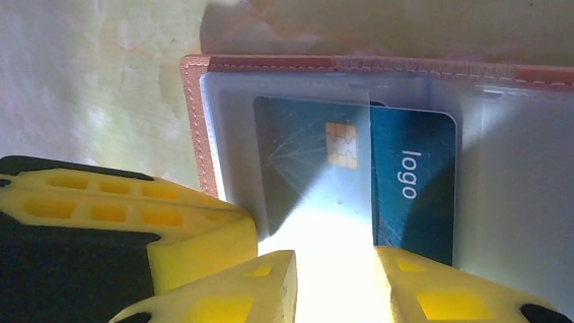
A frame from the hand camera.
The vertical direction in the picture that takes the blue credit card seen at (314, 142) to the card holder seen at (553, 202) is down.
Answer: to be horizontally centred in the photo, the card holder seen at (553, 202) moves left.
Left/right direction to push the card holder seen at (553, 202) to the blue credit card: left.
